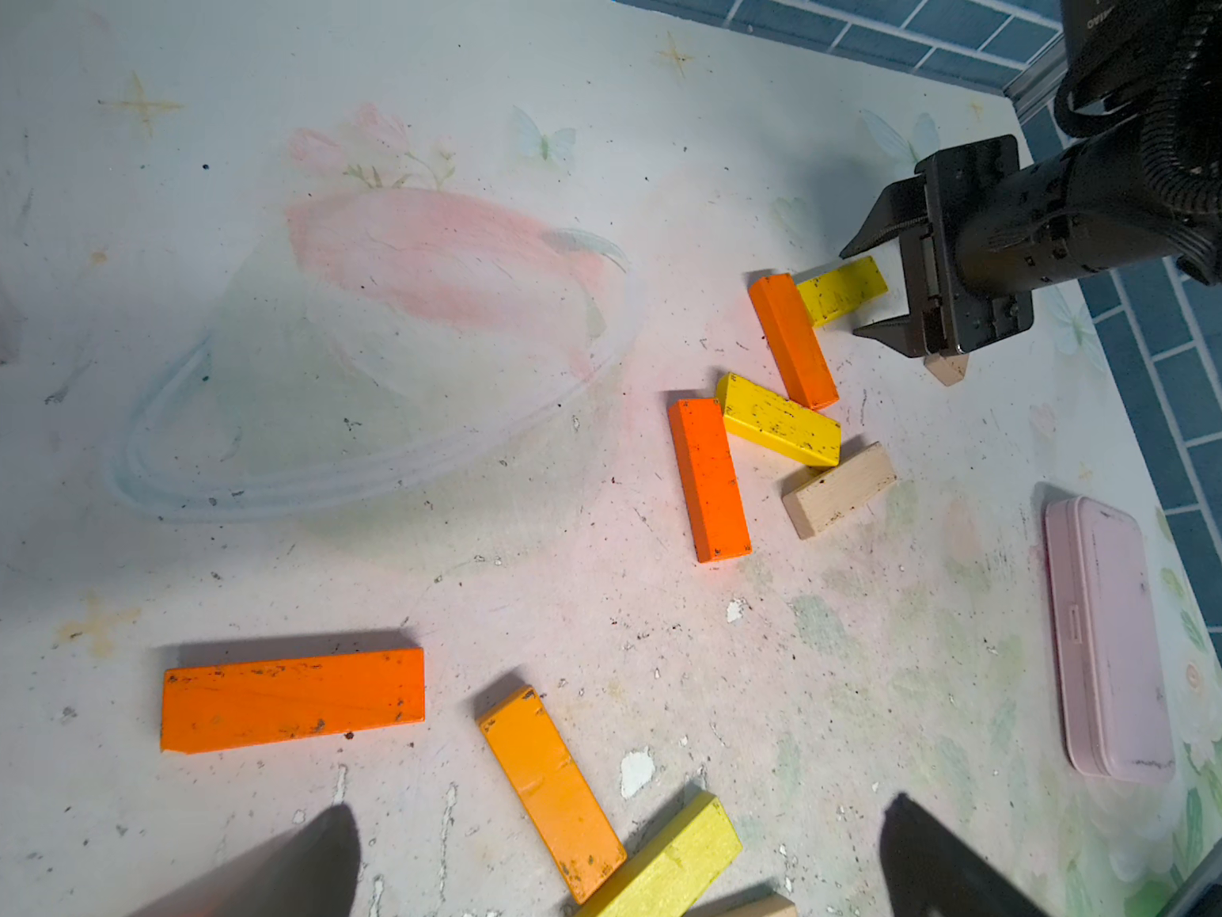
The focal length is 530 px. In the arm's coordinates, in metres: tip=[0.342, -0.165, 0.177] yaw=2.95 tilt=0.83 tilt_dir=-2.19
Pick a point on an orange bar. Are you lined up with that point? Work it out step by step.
Orange bar: pixel (237, 704)
Going straight down, the gripper lands at: (469, 719)
Gap right in the image ≈ -0.087 m
Gap up in the image ≈ 0.010 m
Image right, in the arm's axes = (cos(yaw), sin(yaw)) = (cos(2.95), sin(2.95)) = (-0.982, 0.190)
Image up, in the arm's axes = (-sin(yaw), cos(yaw)) = (-0.190, -0.982)
Move = gap right × image right + gap up × image up = -0.087 × (-0.982, 0.190) + 0.010 × (-0.190, -0.982) = (0.084, -0.026) m
Goal = tip + move = (0.342, -0.165) + (0.084, -0.026) = (0.426, -0.191) m
Distance to move = √(0.084² + (-0.026)²) = 0.088 m
Lined up (within 0.02 m)? 0.088 ≥ 0.02, so no
